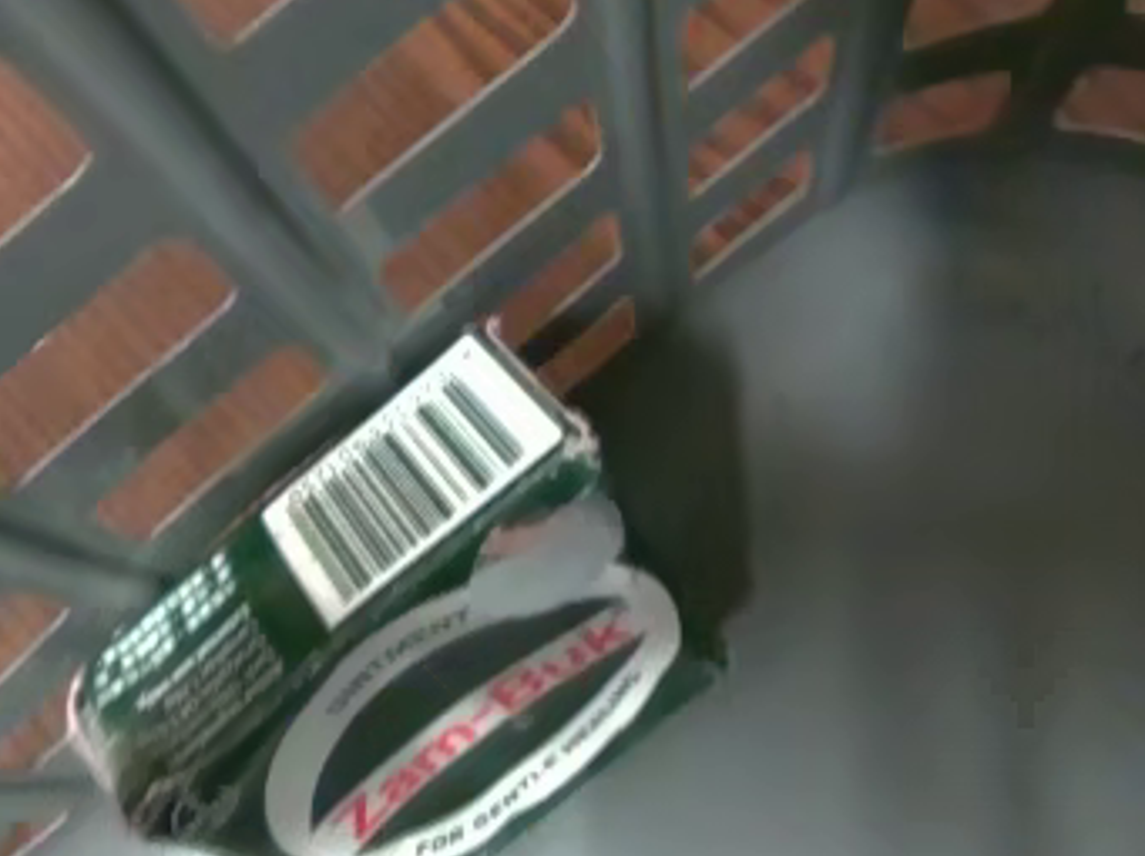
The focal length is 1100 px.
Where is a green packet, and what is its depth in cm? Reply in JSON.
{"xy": [424, 646], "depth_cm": 11.6}
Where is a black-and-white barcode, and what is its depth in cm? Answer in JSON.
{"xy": [461, 431], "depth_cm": 11.0}
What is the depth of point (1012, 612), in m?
0.160
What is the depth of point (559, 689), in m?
0.134
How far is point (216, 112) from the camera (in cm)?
6.8
